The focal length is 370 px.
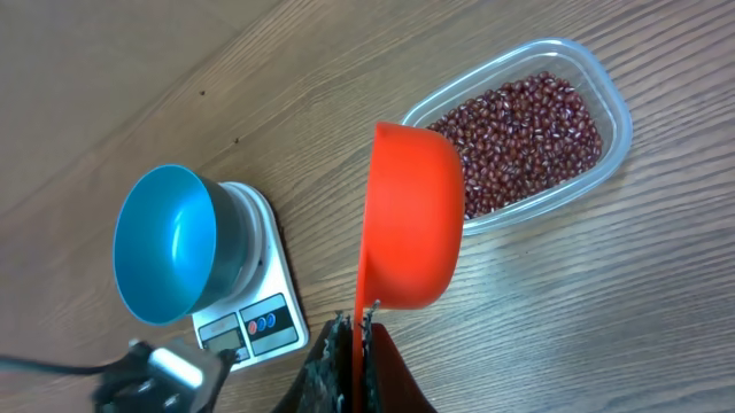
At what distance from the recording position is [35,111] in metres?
0.556

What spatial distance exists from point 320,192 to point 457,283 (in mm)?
182

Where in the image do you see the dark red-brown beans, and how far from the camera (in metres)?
(517, 132), 0.295 metres

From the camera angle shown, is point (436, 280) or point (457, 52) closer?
point (436, 280)

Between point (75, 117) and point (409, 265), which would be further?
point (75, 117)

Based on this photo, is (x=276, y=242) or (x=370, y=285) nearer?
(x=370, y=285)

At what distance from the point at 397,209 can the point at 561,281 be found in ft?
0.904

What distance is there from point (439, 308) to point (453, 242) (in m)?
0.276

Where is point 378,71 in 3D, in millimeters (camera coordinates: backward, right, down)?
(-416, 16, -149)

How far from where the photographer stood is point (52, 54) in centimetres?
47.9

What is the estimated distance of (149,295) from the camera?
16.51 inches

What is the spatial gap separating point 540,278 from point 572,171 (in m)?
0.094

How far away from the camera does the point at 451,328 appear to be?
34.3cm

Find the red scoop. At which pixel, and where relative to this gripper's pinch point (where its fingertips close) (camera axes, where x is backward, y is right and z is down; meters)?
(414,218), offset (0.005, 0.012, -0.032)

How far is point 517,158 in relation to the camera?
0.295 meters

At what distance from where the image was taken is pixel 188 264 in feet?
1.485

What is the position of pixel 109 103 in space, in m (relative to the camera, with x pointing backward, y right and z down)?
(-0.583, -0.402, -0.159)

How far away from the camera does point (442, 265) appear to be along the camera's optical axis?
3.63 inches

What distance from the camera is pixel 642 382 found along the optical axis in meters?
0.276
